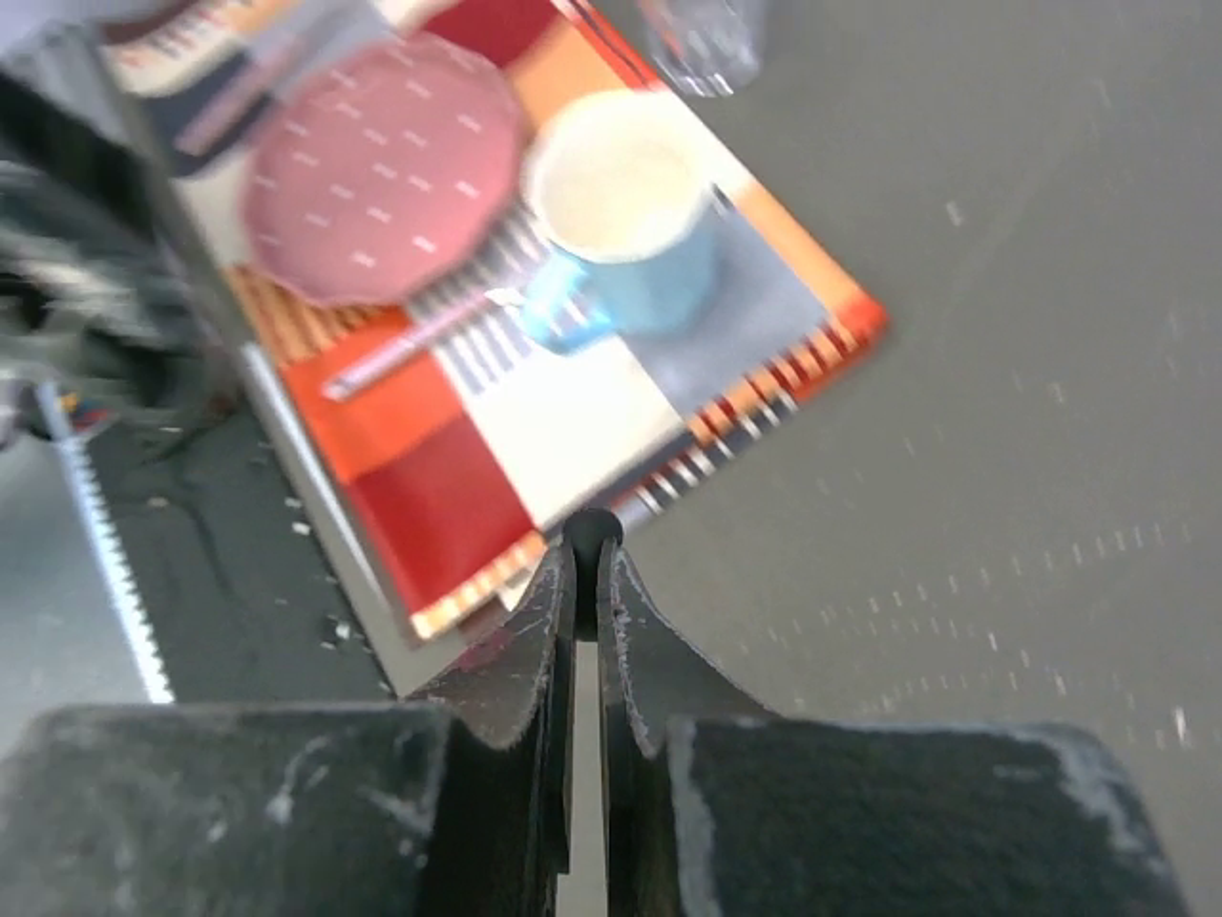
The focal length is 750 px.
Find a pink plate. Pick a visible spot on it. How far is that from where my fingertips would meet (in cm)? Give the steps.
Where the fingertips would meet: pixel (591, 566), depth ≈ 14.9 cm
Pink plate: pixel (382, 163), depth ≈ 48.7 cm
Forward = object depth - fingertip depth = 48.7 - 14.9 = 33.8 cm
Right of the fingertips ≈ -14.5 cm
Down from the fingertips ≈ -21.7 cm
Straight-line distance = sqrt(forward^2 + right^2 + down^2) = sqrt(33.8^2 + (-14.5)^2 + (-21.7)^2) = 42.7 cm
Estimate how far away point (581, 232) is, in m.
0.339
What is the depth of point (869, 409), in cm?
39.1
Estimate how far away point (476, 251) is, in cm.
46.2
